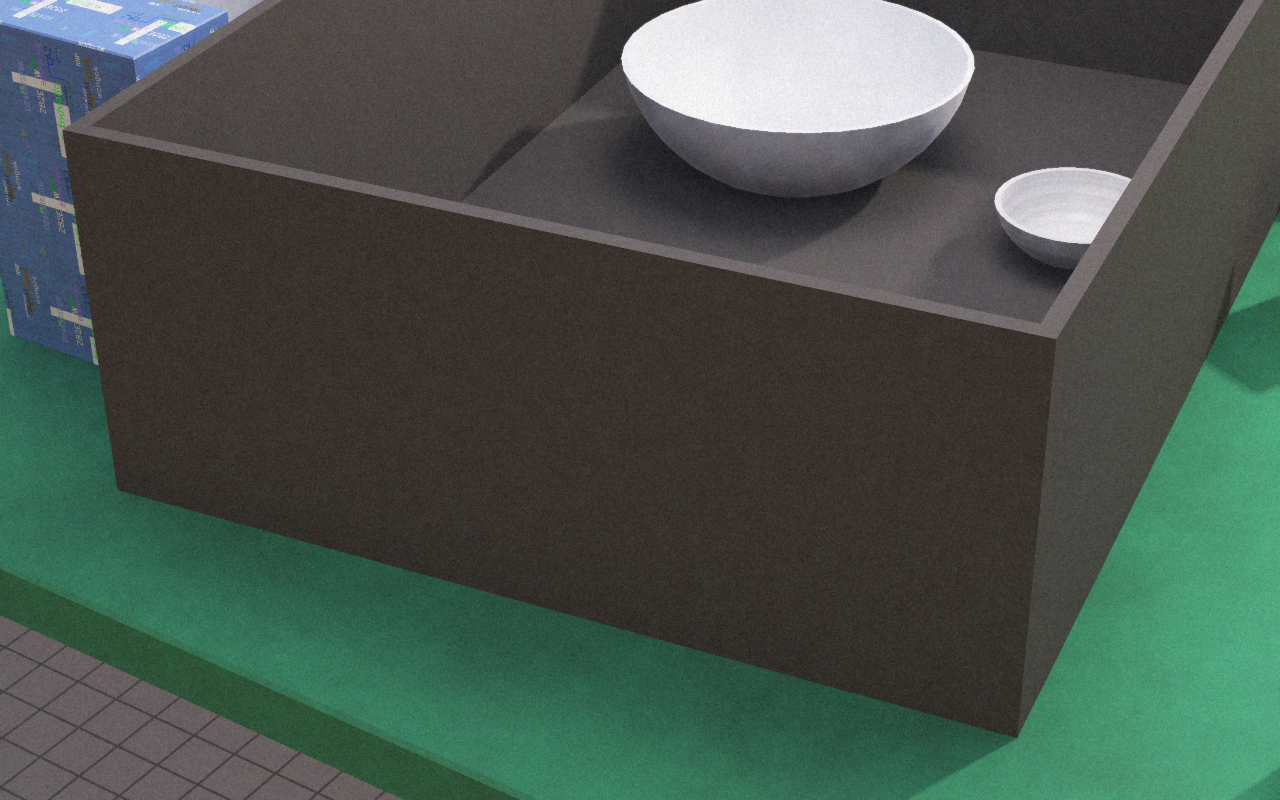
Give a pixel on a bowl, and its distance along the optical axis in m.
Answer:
[1058, 211], 1.189 m

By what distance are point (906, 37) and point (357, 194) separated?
50.2cm

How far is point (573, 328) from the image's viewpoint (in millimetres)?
852

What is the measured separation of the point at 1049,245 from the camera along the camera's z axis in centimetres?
112.8

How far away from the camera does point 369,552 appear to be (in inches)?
37.57

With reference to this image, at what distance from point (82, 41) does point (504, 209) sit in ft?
0.924

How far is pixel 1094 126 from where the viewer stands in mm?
1294

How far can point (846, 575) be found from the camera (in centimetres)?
85.4

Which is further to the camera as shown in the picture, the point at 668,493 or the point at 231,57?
the point at 231,57

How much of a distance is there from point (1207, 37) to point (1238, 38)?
355 mm

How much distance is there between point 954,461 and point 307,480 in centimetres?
28.2

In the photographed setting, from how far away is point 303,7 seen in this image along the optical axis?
1.040 m

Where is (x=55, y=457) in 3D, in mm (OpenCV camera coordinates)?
(-257, 25, 1024)

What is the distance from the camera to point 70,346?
1.093m

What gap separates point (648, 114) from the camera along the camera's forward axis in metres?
1.198

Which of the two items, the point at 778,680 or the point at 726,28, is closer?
the point at 778,680

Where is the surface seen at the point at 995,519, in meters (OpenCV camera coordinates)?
(0.124, 0.042, 0.813)

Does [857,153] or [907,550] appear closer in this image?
[907,550]
